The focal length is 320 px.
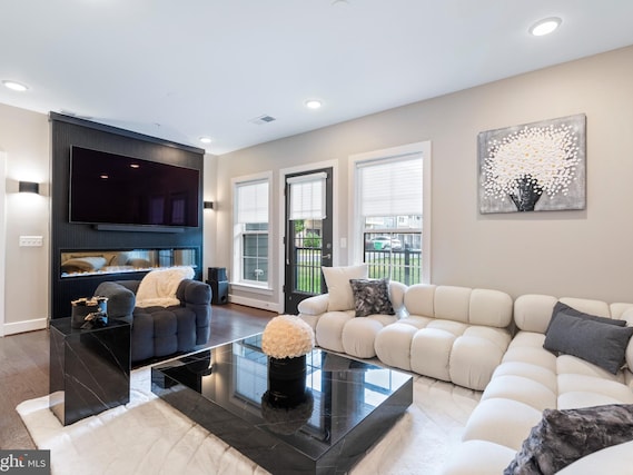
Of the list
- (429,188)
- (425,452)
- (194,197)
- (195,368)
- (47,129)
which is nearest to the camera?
(425,452)

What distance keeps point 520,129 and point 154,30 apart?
10.9 ft

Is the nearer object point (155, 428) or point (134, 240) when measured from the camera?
point (155, 428)

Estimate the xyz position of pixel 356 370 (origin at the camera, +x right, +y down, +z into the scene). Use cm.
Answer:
(29, 95, 224)

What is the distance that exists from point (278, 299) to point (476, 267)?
3027 mm

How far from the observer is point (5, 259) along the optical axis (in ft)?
13.1

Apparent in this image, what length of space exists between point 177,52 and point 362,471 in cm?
341

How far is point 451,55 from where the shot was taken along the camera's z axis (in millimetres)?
2722

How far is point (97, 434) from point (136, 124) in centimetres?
406

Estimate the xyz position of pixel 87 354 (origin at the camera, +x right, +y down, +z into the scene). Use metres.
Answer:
(-1.50, 0.76, 2.13)

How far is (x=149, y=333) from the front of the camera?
3.05 metres

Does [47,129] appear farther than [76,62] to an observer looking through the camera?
Yes

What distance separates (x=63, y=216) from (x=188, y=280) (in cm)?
218

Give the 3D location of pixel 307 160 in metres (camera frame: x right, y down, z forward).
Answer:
(-0.12, -1.15, 4.74)

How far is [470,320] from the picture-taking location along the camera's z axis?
9.58ft

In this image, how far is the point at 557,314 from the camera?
234 cm

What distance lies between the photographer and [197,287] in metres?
3.41

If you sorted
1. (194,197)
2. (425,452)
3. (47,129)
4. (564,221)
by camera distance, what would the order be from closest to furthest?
(425,452) < (564,221) < (47,129) < (194,197)

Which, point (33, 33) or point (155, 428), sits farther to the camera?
point (33, 33)

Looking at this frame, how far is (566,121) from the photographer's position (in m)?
2.73

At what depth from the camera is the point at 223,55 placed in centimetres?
283

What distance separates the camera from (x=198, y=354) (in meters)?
2.61

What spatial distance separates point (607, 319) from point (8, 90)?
609cm
